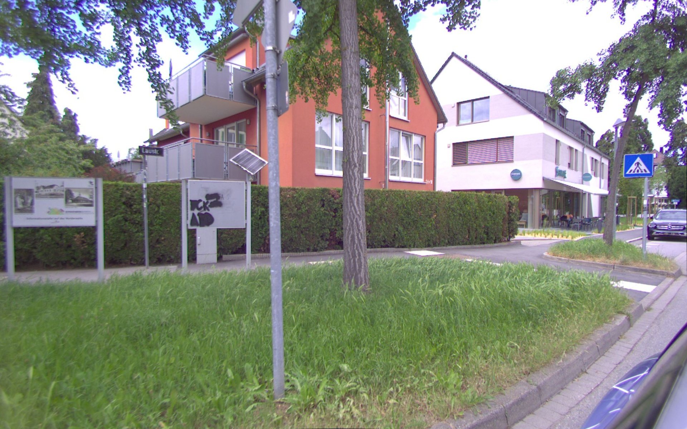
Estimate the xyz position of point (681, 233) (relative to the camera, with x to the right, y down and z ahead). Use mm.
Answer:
(17201, 1126, 17826)

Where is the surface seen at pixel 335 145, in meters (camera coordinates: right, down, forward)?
(-0.15, -2.35, 13.28)

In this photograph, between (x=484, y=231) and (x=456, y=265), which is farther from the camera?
(x=484, y=231)

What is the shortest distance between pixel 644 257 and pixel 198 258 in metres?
11.0

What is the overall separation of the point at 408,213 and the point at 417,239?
2.91 feet

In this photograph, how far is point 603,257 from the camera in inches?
369

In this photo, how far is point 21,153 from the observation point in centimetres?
1800

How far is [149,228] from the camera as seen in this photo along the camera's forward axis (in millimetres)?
8476

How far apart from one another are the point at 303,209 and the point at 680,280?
876 cm

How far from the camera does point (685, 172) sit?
47.1 meters

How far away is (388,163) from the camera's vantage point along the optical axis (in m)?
15.4

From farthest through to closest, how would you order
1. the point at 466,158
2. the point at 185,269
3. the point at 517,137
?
the point at 466,158, the point at 517,137, the point at 185,269

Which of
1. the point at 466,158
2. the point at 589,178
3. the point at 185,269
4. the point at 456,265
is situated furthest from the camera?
the point at 589,178

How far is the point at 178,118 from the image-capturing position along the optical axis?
4.91 metres

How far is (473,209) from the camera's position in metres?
12.1

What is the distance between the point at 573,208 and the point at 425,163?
21.0 meters

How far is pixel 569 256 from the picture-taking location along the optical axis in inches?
384

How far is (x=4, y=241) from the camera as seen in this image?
7.86 metres

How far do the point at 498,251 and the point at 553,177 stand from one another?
15.2m

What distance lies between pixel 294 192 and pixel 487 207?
7.01m

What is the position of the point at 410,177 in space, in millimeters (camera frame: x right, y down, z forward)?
(3390, -1493, 16818)

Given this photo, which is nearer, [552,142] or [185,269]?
[185,269]
